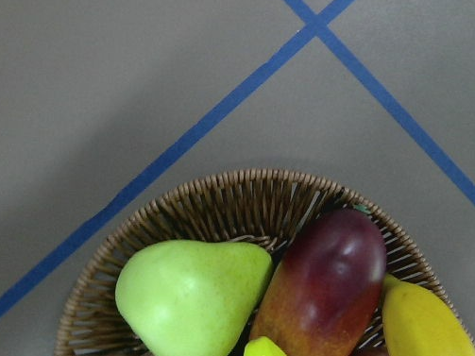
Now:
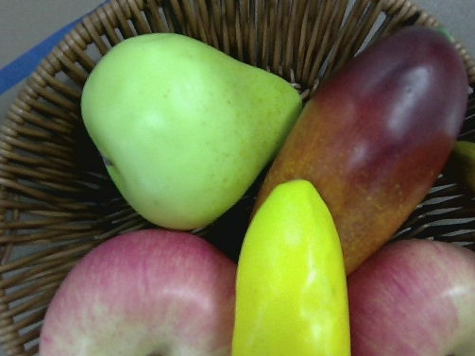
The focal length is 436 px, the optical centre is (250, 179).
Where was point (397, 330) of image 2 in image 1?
out of view
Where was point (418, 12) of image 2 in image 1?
[342, 189]
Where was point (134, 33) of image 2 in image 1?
[143, 233]
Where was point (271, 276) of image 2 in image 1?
out of view
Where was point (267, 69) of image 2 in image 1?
[243, 230]
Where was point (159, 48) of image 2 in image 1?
[165, 265]
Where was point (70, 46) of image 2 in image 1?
[101, 256]
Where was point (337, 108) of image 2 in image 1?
[291, 286]
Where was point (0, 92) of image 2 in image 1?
[48, 275]
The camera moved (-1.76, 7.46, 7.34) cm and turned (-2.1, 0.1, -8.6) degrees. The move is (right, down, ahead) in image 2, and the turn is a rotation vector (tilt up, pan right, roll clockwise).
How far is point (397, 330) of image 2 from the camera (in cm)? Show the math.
Match in image 1: out of view, so can't triangulate
Depth ≈ 15.1 cm
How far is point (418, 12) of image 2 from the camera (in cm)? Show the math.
Match in image 1: (342, 189)
Lens distortion: small
With the camera's turn undone = (342, 189) rotated by (2.1, -0.1, 8.6) degrees = (340, 187)
Parallax in y = 187 − 12 = 175 px
Pixels from centre = 187 − 179 = 8 px
Depth = (focal length × move down − pixels from centre × move ahead) ÷ parallax = (436 × 7.46 − 8 × 7.34) ÷ 175 = (3252.56 − 58.72) ÷ 175 = 3193.84 ÷ 175 = 18.3 cm
